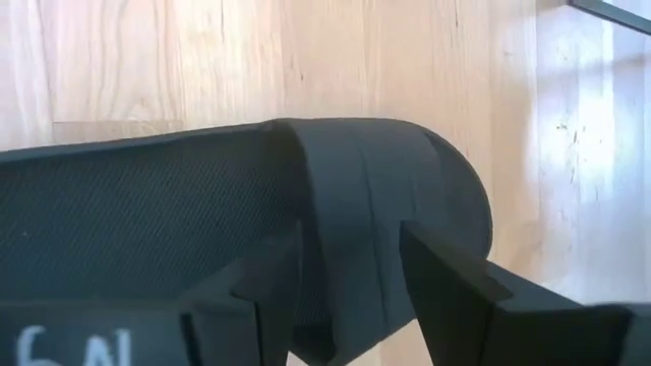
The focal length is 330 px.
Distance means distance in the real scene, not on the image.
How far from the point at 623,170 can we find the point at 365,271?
0.295 metres

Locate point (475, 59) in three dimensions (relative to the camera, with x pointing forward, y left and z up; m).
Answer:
(0.208, -0.095, 0.076)

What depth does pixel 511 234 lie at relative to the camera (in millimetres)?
226

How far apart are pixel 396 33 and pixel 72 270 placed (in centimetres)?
18.0

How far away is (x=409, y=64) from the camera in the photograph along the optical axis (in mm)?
187

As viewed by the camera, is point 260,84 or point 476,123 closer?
point 260,84

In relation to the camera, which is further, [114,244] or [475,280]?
[114,244]

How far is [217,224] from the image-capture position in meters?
0.116

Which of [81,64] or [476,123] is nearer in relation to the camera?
[81,64]

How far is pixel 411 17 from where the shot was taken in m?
0.186

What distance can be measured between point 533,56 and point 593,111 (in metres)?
0.079

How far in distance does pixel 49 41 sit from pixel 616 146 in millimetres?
377

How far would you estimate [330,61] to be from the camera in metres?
0.167

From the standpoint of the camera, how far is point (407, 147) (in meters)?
0.128

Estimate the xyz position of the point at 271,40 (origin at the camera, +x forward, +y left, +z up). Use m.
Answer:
(0.155, 0.025, 0.066)

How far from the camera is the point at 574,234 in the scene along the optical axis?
25.4 centimetres

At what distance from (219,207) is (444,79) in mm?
153

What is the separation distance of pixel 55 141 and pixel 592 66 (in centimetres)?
34.5

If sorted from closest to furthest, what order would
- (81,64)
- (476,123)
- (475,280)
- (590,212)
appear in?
(475,280) → (81,64) → (476,123) → (590,212)

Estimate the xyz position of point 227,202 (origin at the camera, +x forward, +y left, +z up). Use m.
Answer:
(0.116, 0.034, -0.008)

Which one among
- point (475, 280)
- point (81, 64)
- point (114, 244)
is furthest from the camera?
point (81, 64)

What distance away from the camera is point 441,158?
0.147 metres

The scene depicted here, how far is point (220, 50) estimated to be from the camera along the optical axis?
0.147m
